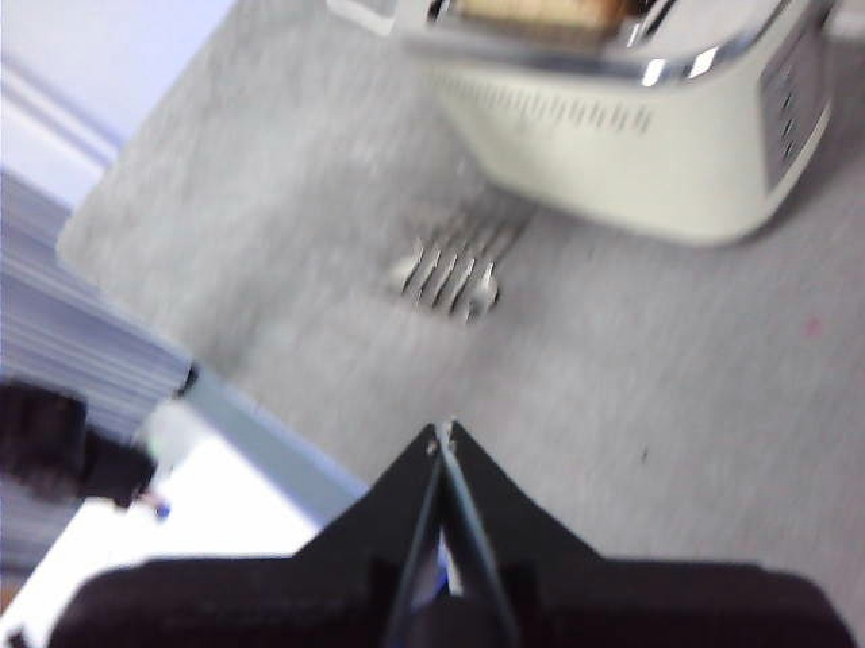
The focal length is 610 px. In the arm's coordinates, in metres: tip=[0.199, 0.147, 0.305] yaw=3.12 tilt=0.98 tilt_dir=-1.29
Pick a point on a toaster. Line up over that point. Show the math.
Toaster: at (635, 122)
Where the gripper would land: (647, 618)
Offset right in the image ≈ 0.051 m
Offset up in the image ≈ 0.226 m
Image right, in the arm's axes = (cos(yaw), sin(yaw)) = (cos(3.12), sin(3.12)) = (-1.000, 0.022)
Image up, in the arm's axes = (-sin(yaw), cos(yaw)) = (-0.022, -1.000)
Move = offset right × image right + offset up × image up = 0.051 × (-1.000, 0.022) + 0.226 × (-0.022, -1.000) = (-0.056, -0.225) m
Target = tip + move = (0.199, 0.147) + (-0.056, -0.225) = (0.143, -0.078) m
Length of the move = √((-0.056)² + (-0.225)²) = 0.232 m
Already lined up (within 0.02 m)? 0.232 ≥ 0.02, so no
